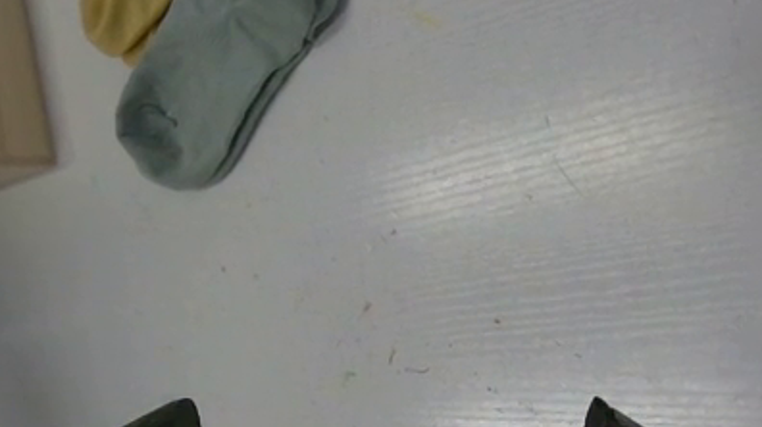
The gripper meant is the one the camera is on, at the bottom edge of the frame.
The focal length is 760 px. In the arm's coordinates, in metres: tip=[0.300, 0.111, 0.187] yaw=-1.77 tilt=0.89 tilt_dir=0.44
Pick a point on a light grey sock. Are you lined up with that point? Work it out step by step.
Light grey sock: at (253, 4)
Spot straight below the gripper: (680, 299)
Error right in the picture: about -0.200 m
Error up in the picture: about 0.127 m
Picture right, in the arm's axes = (cos(yaw), sin(yaw)) = (cos(-1.77), sin(-1.77)) = (-0.198, -0.980)
Picture up, in the arm's axes = (-sin(yaw), cos(yaw)) = (0.980, -0.198)
Move = error right * picture right + error up * picture up = -0.200 * (-0.198, -0.980) + 0.127 * (0.980, -0.198) = (0.164, 0.171) m
New position = tip + move = (0.300, 0.111) + (0.164, 0.171) = (0.464, 0.282) m
Length of the move = sqrt(0.164^2 + 0.171^2) = 0.237 m
Lined up (within 0.02 m)? 0.237 >= 0.02, so no
